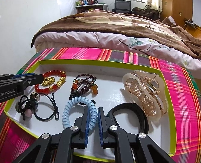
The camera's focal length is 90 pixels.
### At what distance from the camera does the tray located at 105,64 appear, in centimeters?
17

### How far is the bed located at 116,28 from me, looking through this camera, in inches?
23

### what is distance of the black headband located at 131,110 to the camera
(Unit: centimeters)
13

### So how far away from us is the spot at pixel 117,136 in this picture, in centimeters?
6

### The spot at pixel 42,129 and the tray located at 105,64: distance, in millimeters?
161

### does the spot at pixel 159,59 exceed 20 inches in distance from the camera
no

